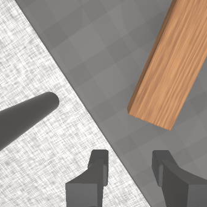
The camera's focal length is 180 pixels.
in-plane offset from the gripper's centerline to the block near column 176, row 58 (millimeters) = right: 35 and up: 64
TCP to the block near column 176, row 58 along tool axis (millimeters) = 31
